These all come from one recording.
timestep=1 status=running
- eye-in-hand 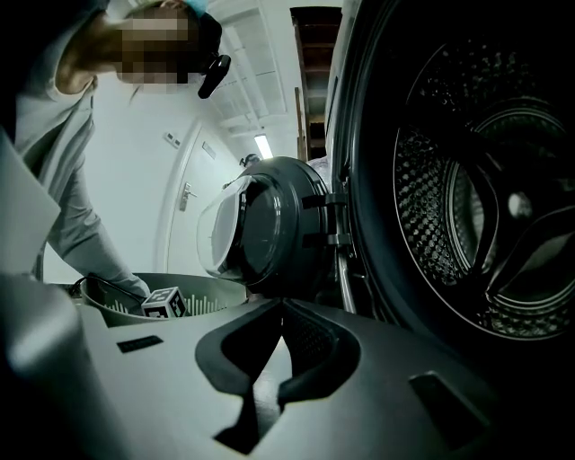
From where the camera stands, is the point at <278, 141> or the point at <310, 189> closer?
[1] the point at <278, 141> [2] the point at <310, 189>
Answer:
[2] the point at <310, 189>
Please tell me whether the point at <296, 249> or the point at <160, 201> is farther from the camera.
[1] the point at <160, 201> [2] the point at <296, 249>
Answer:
[1] the point at <160, 201>
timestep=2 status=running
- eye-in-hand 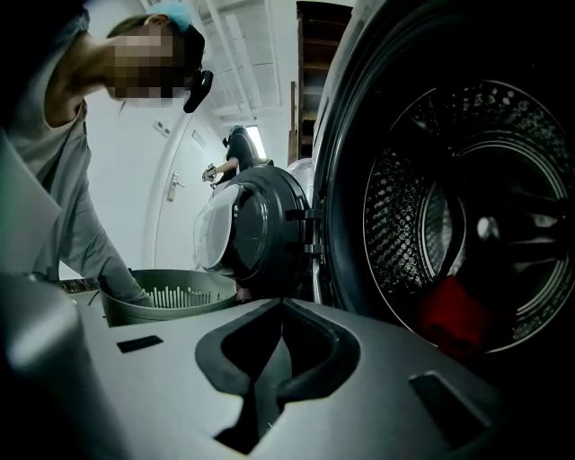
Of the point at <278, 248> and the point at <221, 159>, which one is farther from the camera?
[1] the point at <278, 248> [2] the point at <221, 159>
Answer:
[2] the point at <221, 159>
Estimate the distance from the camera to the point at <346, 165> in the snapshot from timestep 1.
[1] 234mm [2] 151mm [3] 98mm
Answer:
[1] 234mm
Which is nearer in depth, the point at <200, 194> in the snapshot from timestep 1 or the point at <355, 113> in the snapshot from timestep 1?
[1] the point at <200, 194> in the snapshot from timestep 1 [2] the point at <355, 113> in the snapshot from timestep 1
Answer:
[2] the point at <355, 113> in the snapshot from timestep 1
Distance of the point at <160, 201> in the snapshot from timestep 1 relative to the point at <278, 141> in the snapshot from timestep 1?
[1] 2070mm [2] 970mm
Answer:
[1] 2070mm
